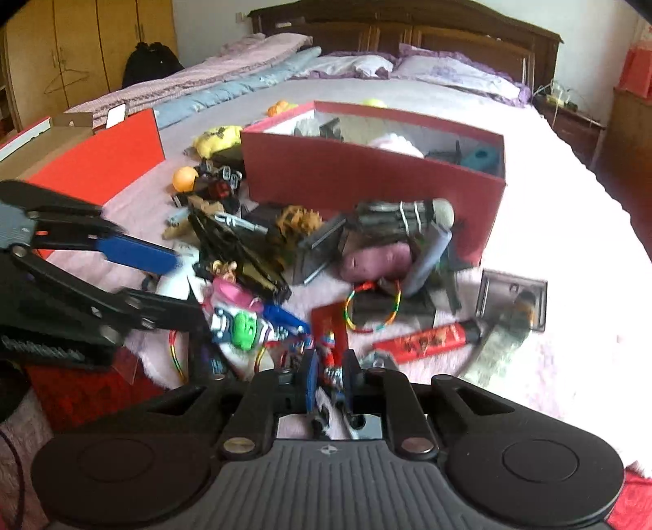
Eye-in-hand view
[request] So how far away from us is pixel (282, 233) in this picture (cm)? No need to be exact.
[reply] Maybe 23 cm.
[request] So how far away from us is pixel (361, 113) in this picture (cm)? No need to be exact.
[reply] Maybe 38 cm.
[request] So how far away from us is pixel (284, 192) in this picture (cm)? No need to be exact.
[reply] Maybe 32 cm.
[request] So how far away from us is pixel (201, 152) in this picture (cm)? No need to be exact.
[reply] Maybe 46 cm.
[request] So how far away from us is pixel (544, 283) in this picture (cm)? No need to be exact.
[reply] Maybe 21 cm.
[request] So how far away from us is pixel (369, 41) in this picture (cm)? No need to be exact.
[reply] Maybe 141 cm.
